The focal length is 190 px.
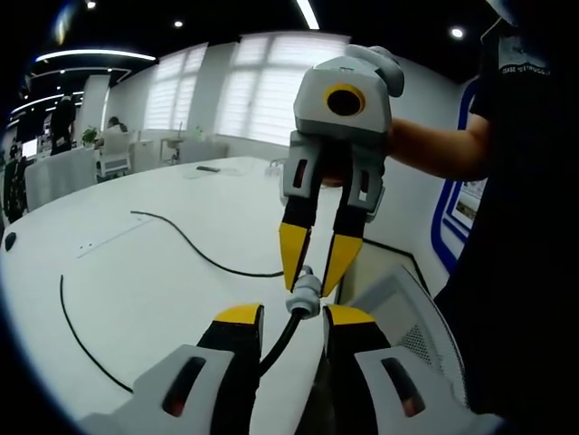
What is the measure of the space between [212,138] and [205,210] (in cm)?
261.4

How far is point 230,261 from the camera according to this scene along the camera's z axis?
1.419 ft

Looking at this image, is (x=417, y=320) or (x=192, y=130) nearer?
(x=417, y=320)

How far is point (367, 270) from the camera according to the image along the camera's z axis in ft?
6.232

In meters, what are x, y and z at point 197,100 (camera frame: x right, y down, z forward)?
(-1.643, -2.068, 2.539)

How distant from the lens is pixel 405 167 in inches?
78.28

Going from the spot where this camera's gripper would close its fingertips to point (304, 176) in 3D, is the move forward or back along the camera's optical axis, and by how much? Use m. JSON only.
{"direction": "forward", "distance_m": 0.036}

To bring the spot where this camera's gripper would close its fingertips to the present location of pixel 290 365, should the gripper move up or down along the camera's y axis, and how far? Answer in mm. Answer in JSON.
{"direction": "down", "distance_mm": 164}

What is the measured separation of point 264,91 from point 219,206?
234.4cm

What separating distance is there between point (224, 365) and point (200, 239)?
0.485m

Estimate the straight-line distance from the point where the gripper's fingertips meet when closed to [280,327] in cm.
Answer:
22.5

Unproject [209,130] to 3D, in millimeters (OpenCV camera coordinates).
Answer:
(-1358, -1448, 2674)

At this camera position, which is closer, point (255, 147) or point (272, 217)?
point (272, 217)

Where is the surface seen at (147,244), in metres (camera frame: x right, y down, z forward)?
(-0.376, 0.063, 0.391)

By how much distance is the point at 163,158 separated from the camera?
276.4 centimetres

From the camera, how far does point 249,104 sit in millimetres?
2375

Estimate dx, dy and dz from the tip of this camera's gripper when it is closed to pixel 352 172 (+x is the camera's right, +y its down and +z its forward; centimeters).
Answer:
(4.5, -9.7, 3.1)

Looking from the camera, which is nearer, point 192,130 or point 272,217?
point 272,217

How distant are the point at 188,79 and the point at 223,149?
1.770 meters

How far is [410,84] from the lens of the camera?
159.2cm

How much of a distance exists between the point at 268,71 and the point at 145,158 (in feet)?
8.451

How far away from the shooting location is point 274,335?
27.9 centimetres

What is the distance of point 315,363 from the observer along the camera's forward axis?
240 mm

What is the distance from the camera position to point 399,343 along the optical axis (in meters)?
0.202

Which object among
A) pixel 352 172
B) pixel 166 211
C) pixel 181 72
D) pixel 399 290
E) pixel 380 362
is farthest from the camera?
pixel 181 72

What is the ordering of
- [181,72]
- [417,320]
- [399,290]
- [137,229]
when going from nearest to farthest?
[417,320] → [399,290] → [137,229] → [181,72]

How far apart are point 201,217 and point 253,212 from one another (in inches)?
8.15
